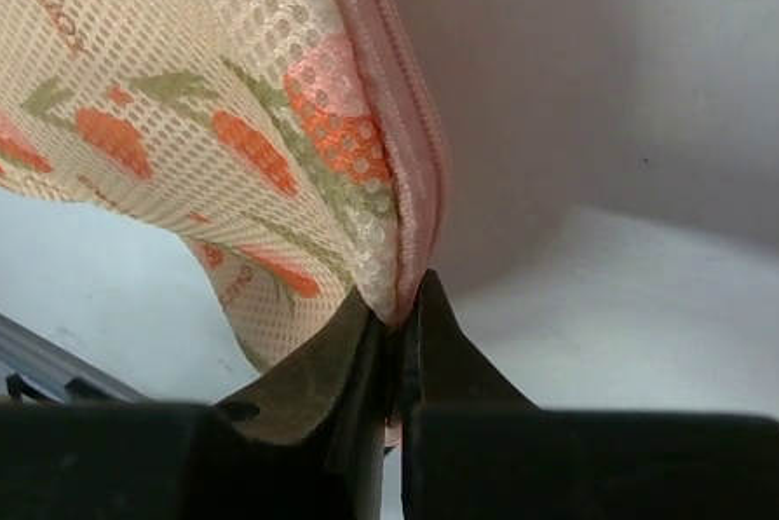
[request] To grab the bag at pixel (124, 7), do I steer left or right?
[reply] Looks like left.
[request] What distance along the pointing axis separates the jaws from the bag?
[reply] The bag is 0.047 metres ahead.
